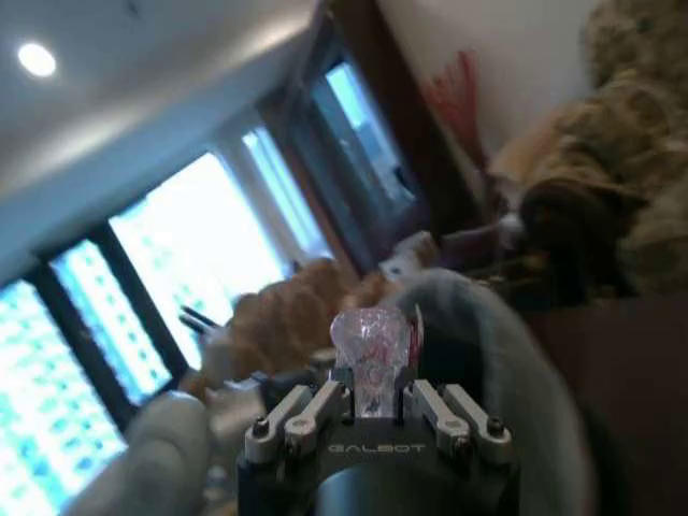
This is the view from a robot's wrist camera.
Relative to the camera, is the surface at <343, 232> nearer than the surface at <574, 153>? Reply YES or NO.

NO

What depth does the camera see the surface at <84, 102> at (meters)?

approximately 2.29 meters

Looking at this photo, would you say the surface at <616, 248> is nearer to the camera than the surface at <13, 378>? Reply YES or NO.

YES

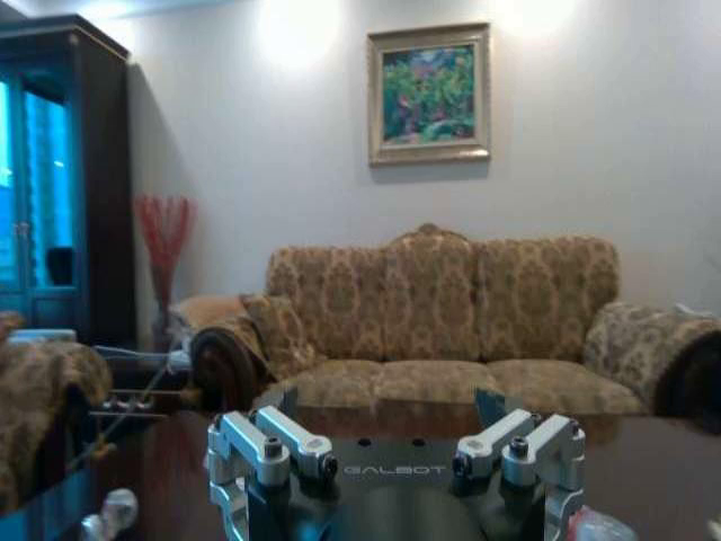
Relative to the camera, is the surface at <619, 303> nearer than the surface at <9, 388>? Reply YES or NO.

NO

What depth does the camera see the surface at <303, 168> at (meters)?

approximately 2.52 meters

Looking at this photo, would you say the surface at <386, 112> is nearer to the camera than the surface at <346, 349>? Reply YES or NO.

NO

